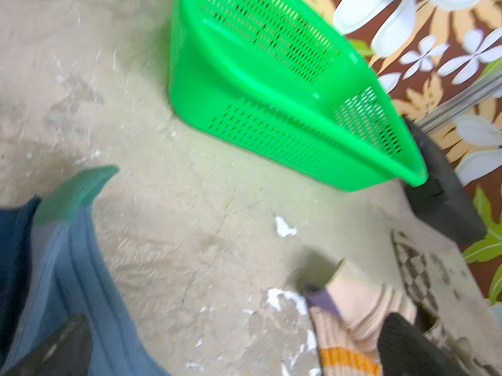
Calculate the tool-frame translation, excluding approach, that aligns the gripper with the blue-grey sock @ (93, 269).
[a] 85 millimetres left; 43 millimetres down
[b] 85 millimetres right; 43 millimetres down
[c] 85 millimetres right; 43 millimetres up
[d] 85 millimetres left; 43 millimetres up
a
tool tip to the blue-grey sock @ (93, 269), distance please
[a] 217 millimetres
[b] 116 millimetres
b
